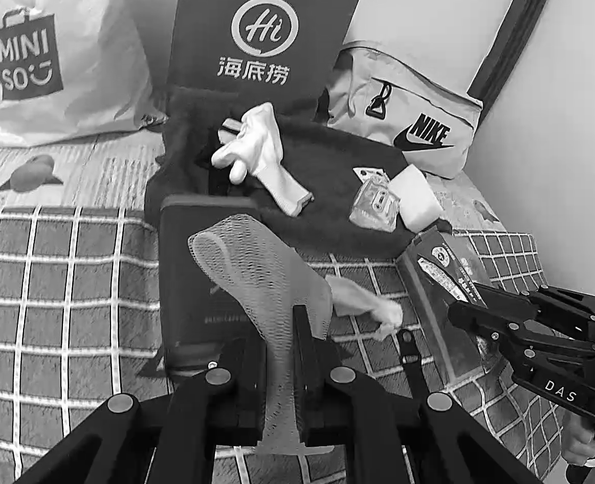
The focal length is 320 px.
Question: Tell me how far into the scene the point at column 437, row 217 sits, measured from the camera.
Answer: Approximately 38.6 cm.

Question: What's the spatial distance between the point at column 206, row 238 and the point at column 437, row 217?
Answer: Approximately 35.2 cm.

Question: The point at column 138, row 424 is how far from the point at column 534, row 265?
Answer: Approximately 66.6 cm.

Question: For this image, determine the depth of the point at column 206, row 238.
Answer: Approximately 11.2 cm.

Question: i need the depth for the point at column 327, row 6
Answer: Approximately 32.1 cm.

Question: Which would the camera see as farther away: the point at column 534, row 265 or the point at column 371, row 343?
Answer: The point at column 534, row 265.

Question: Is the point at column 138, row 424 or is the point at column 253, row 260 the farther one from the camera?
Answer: The point at column 253, row 260.

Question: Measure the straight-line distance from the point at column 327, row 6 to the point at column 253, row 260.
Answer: Approximately 37.8 cm.

